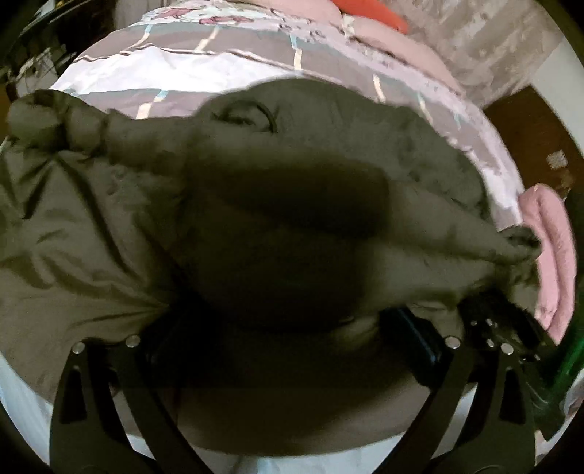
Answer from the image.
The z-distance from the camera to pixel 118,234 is 3.3 inches.
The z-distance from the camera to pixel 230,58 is 11.6 inches.
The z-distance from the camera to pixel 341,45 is 19.4 inches.
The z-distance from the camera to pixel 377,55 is 22.5 inches.
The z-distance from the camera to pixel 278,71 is 12.4 inches.
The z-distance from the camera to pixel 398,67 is 22.7 inches.
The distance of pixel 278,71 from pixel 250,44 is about 5.1 inches.
